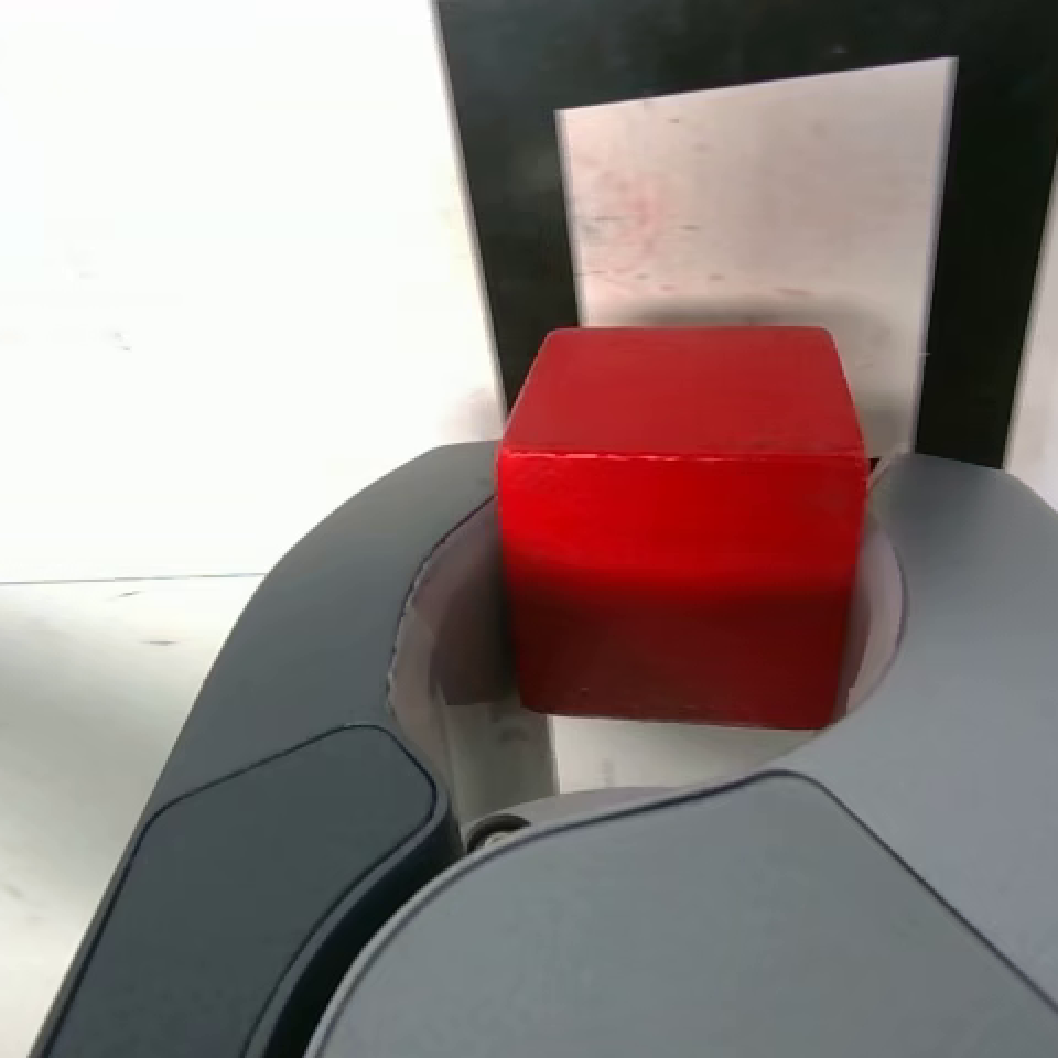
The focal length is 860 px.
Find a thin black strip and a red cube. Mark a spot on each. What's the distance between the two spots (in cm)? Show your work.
Thin black strip: at (530, 60), depth ~ 13.9 cm
Red cube: at (682, 463), depth ~ 9.3 cm
Gap in the image plane ~ 7.1 cm
Depth gap = 13.9 - 9.3 = 4.6 cm
Distance = sqrt(gap in the image plane**2 + depth gap**2) = sqrt(7.1**2 + 4.6**2) = 8.5 cm
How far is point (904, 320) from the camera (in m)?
0.155
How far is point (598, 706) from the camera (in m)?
0.111
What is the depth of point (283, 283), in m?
0.165
